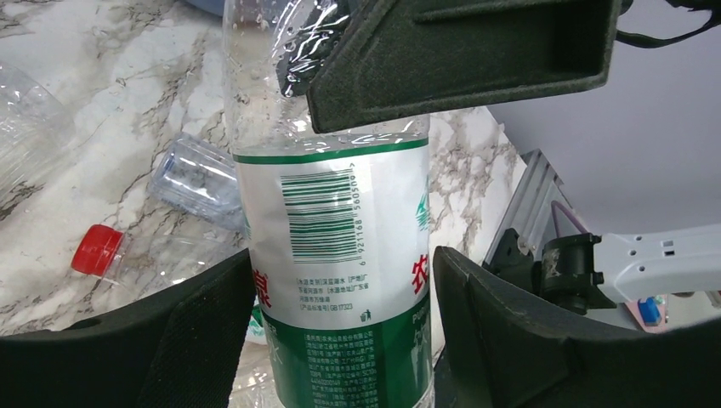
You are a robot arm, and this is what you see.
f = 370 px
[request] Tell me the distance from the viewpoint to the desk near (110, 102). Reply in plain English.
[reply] The desk near (110, 102) sits 29.3 cm from the camera.
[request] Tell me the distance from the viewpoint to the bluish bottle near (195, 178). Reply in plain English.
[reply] The bluish bottle near (195, 178) sits 31.6 cm from the camera.
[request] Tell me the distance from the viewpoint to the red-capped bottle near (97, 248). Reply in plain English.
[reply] The red-capped bottle near (97, 248) sits 22.8 cm from the camera.
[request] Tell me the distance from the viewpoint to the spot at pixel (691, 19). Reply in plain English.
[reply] The spot at pixel (691, 19) sits 47.0 cm from the camera.
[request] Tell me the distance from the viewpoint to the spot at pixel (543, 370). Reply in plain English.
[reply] The spot at pixel (543, 370) sits 6.3 cm from the camera.
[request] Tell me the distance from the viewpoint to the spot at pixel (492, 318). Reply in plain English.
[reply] The spot at pixel (492, 318) sits 8.7 cm from the camera.
